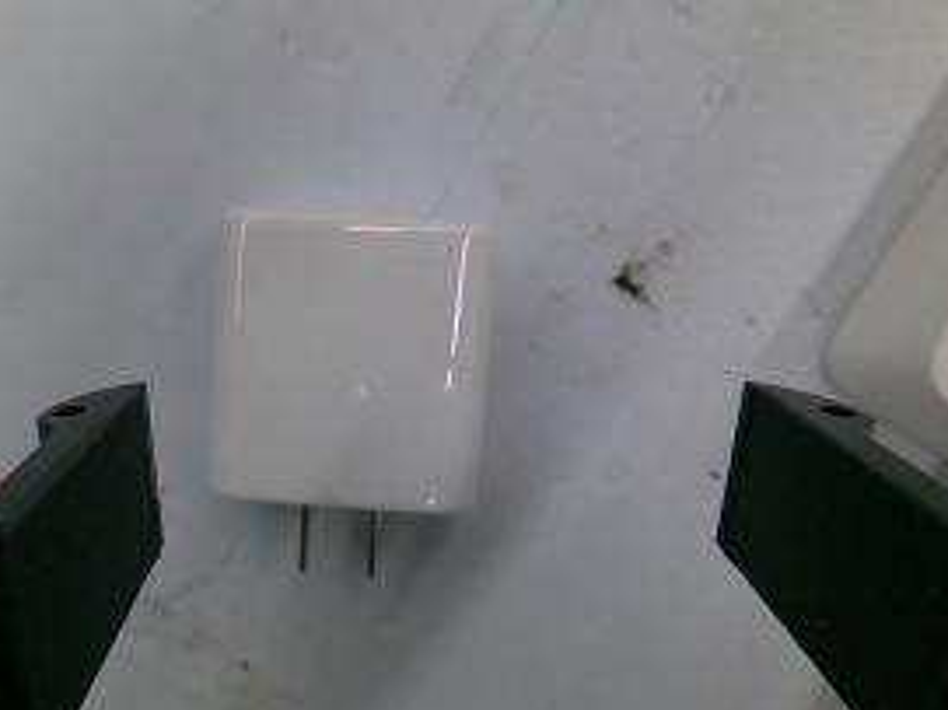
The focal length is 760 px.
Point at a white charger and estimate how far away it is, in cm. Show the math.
Pixel: (355, 295)
Edges: (341, 504), (360, 218)
Apparent size = √((360 − 341)² + (504 − 218)²) = 287 px
Actual size ≈ 4.8 cm
Distance = focal length × actual size ÷ apparent size = 760 × 4.8 ÷ 287 = 12.7 cm
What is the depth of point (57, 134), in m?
0.145
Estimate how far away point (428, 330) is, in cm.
12.6
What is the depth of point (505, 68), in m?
0.143
